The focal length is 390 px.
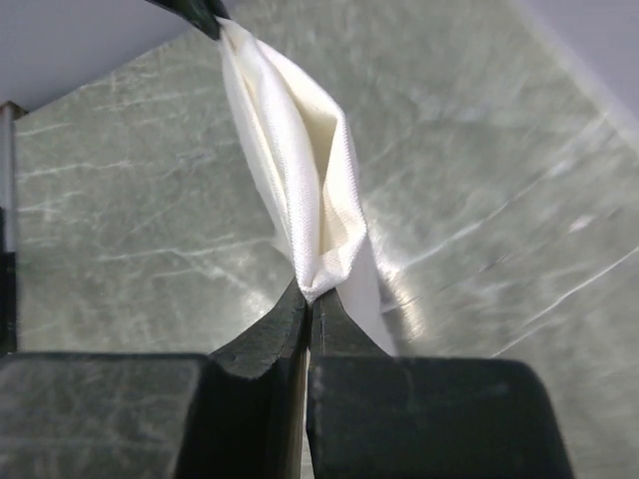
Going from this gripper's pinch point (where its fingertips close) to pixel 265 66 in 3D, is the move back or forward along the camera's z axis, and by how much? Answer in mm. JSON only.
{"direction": "forward", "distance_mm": 30}

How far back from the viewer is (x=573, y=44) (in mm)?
424

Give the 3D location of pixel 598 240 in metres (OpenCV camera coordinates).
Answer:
(0.246, 0.003, 0.352)

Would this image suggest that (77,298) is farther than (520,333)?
Yes

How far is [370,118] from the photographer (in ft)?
1.496

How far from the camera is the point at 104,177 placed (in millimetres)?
525

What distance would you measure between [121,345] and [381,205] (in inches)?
12.77

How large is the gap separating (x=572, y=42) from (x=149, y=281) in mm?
542

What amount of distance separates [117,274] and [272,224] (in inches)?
7.85

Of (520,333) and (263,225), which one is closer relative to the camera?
(520,333)

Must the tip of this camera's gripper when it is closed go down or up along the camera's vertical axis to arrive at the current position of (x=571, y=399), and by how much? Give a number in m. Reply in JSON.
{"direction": "down", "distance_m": 0.114}

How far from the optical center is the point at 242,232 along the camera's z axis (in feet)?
1.452

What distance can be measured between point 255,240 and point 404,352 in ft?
0.646

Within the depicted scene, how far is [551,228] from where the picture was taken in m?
0.366

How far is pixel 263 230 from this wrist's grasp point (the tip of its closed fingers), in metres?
0.297

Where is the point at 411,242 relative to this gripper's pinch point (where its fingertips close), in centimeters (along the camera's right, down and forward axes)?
(9.0, -1.3, 24.4)

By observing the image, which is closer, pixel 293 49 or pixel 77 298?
pixel 77 298

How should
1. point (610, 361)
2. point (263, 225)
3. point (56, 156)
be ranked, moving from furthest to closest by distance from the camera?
point (56, 156)
point (263, 225)
point (610, 361)

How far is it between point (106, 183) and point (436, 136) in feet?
1.400

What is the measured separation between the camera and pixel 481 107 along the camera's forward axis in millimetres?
427

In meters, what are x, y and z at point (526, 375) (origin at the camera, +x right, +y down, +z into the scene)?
(0.017, 0.012, 0.033)

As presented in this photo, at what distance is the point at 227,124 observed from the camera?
1.653ft

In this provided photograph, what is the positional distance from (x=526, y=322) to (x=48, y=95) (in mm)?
767

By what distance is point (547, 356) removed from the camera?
13.03 inches

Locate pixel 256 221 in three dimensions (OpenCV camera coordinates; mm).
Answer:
(-80, -18, 444)

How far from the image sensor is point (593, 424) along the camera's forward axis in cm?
30.7

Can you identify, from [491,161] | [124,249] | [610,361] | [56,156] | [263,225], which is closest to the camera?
[610,361]
